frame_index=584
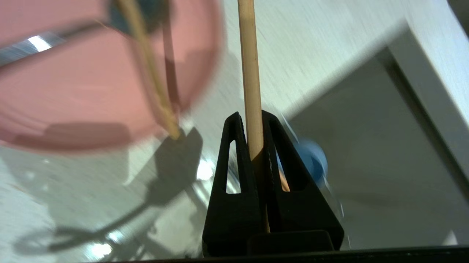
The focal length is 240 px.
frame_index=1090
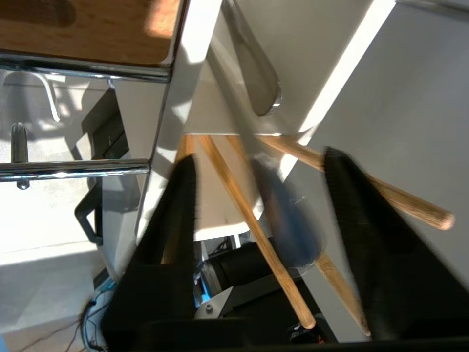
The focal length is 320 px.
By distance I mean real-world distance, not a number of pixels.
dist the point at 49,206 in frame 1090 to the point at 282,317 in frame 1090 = 72 cm
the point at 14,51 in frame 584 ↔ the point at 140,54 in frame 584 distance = 8 cm
